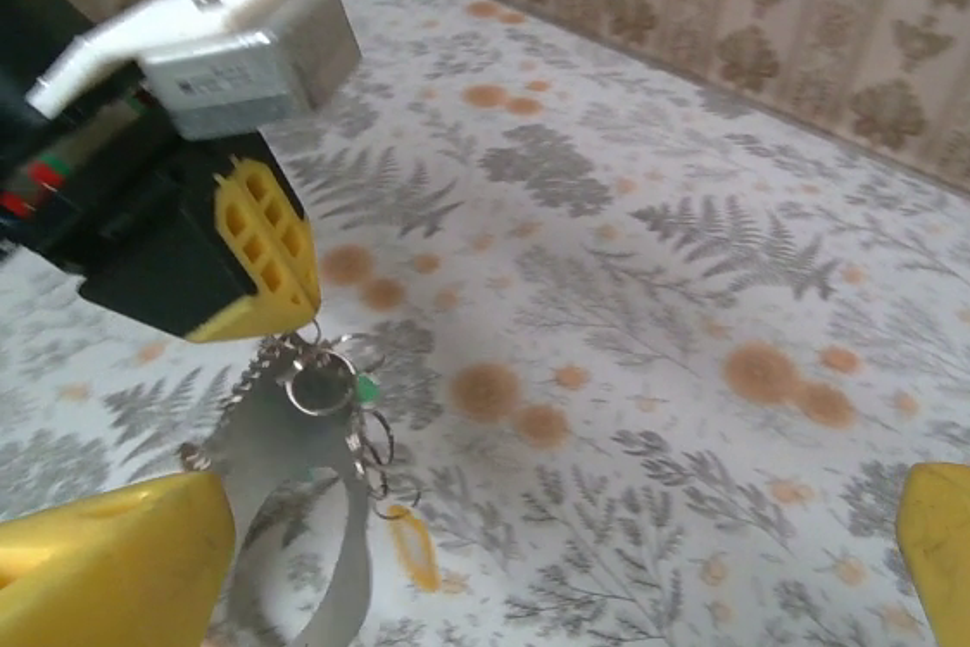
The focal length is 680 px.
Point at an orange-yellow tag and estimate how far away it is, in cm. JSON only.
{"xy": [408, 528], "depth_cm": 34.9}
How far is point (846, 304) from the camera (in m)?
0.47
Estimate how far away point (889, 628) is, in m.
0.32
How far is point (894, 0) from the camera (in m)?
0.55
